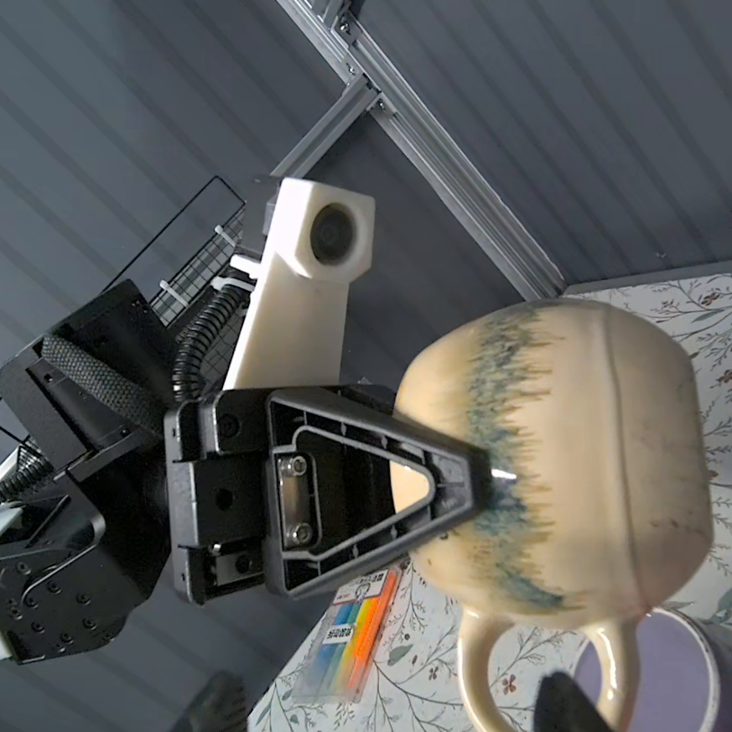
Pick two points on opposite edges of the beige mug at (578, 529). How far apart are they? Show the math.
Real size: about 8.3 cm
Edges: (414, 550), (710, 513)
Size in the image = sqrt((710 - 414)^2 + (550 - 513)^2) = 298 px
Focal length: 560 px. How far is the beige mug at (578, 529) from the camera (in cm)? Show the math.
Distance = focal length * real size / size in the image = 560 * 8.3 / 298 = 15.6 cm
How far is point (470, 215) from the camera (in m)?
0.803
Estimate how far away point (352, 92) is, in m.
0.724
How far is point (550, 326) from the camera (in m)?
0.162
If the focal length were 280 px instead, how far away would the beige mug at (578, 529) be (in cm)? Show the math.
Distance = focal length * real size / size in the image = 280 * 8.3 / 298 = 7.8 cm
